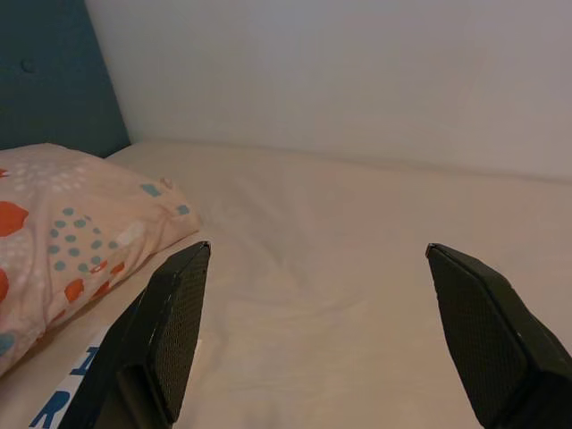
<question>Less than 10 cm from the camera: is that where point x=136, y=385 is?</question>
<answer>yep</answer>
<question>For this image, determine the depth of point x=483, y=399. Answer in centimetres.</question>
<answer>8</answer>
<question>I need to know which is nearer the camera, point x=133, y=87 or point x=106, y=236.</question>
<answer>point x=106, y=236</answer>
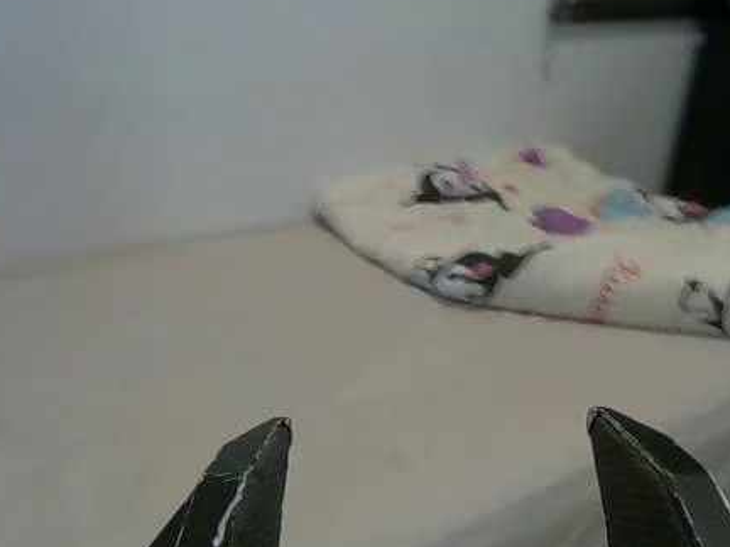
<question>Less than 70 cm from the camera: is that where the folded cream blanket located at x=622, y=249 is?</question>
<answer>nope</answer>
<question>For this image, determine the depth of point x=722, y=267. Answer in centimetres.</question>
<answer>93</answer>
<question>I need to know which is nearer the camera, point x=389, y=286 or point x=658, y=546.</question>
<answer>point x=658, y=546</answer>
